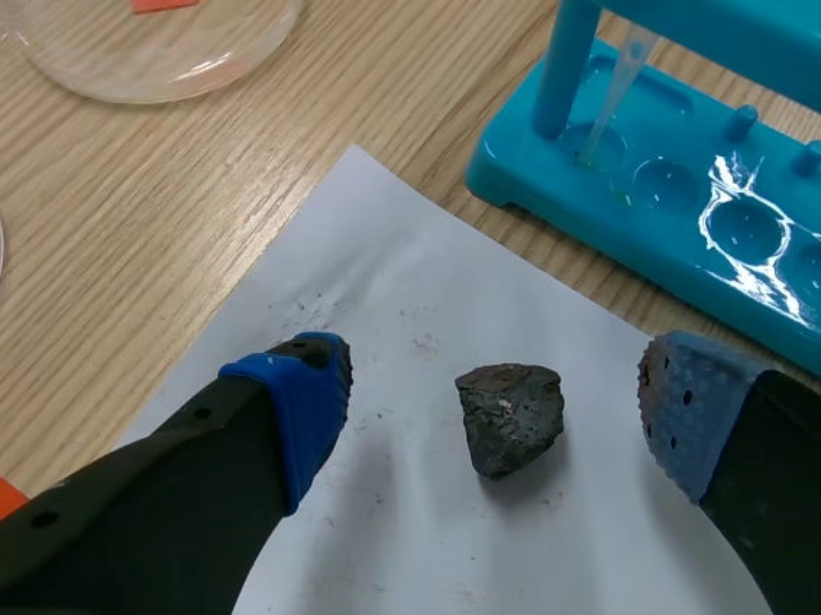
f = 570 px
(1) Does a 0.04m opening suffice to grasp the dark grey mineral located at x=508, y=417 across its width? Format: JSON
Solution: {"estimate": true}
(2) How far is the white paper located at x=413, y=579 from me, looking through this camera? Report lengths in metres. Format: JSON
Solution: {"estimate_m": 0.123}
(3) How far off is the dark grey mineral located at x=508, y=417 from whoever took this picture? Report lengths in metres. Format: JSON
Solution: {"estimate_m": 0.118}
